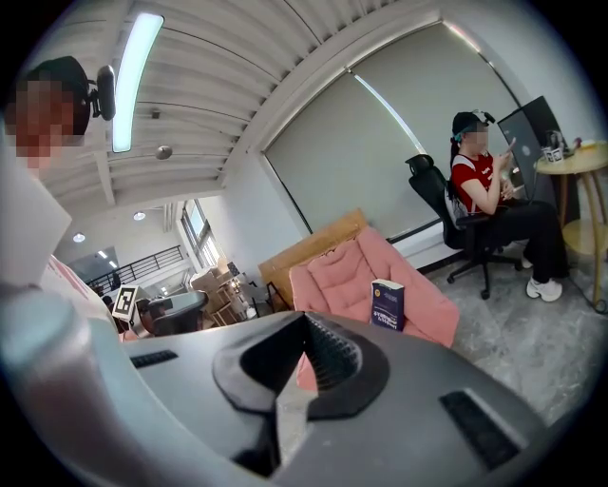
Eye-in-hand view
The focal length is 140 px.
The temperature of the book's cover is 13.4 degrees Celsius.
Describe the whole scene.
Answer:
This is a wide, fisheye view of a bright indoor space with a white ceiling, large covered windows and a grey floor. A pink padded chair with a dark blue book on it is in the middle, and a person sits on a black office chair beside a round table on the right. Another person in a dark cap is at the left edge, and dark gripper parts fill the bottom of the view.
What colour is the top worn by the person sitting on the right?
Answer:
The seated person's top is mostly red.
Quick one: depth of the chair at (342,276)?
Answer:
I'd estimate 0.84 meters.
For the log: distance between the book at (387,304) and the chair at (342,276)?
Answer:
Around 0.31 meters, point to point.
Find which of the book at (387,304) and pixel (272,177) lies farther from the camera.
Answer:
Pixel (272,177), it's more distant.
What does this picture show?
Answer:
It shows a gripper's view of a room with a book on a pink padded chair, a person seated on the right and another person at the left edge.
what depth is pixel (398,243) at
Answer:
1.45 meters.
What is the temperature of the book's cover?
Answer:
The book's cover is at 13.4 degrees Celsius.
